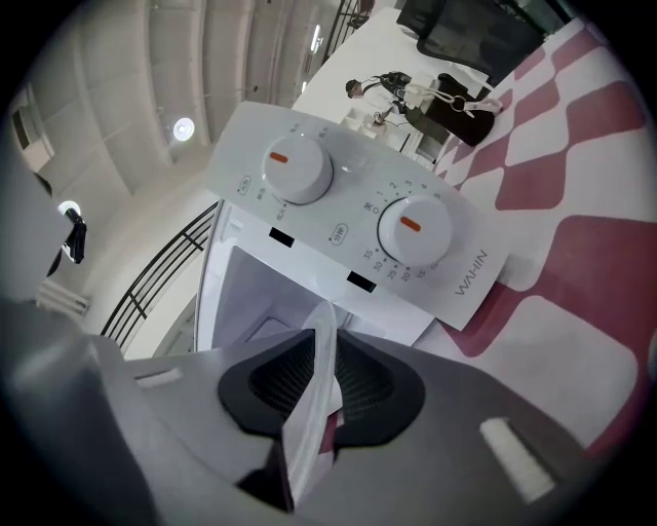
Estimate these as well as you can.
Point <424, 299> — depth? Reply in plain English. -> 9.4 cm from the camera.
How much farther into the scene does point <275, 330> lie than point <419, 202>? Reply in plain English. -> My estimate is 34.4 cm.
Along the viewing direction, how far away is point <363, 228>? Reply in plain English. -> 9.0 cm or so.
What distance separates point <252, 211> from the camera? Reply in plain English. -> I'd say 10.1 cm.
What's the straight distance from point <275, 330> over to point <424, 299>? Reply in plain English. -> Close to 42.4 cm.
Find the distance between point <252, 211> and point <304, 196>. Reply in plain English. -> 4.3 cm or so.
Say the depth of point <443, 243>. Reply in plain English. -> 7.0 cm, roughly.
